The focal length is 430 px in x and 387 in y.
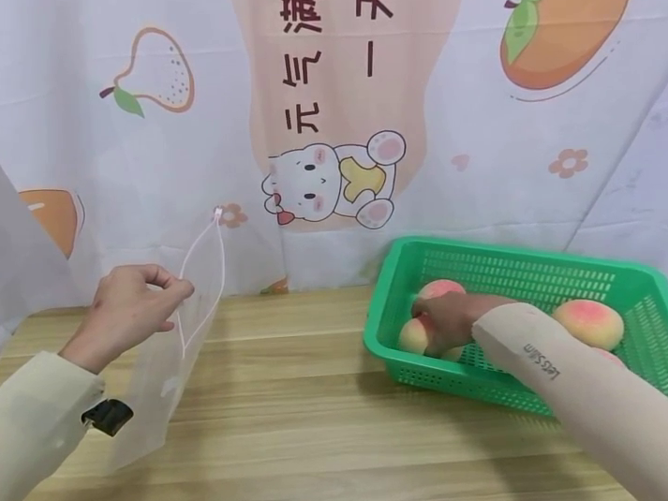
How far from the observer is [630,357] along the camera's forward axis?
57.5cm

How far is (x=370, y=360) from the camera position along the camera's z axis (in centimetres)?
60.9

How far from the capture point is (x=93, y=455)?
0.47 metres

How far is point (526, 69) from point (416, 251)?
284 mm

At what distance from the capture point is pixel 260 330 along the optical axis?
0.65 metres

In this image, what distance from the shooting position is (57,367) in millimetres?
290

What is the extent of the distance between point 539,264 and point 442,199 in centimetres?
17.8

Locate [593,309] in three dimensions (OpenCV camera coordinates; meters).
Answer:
(0.327, 0.085, 0.588)

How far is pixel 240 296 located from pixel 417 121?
400 millimetres

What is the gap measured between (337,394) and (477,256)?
31.6 cm

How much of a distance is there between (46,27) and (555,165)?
0.63 metres

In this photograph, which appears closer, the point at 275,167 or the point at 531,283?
the point at 275,167

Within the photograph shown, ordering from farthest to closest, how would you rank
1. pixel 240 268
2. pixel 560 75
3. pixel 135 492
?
1. pixel 240 268
2. pixel 560 75
3. pixel 135 492

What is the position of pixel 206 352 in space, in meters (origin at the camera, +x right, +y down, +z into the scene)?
(-0.189, 0.169, 0.621)

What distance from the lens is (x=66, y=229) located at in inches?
21.27

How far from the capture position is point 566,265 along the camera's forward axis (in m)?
0.66

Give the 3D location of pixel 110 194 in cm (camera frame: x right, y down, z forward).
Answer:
(-30.5, -8.5, 57.2)

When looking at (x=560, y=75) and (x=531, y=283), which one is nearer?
(x=560, y=75)

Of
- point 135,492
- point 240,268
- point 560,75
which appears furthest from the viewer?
point 240,268

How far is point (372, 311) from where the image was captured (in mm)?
552

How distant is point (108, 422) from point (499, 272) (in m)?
0.57

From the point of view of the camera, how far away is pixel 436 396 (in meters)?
0.56

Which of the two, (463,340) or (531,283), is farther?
(531,283)
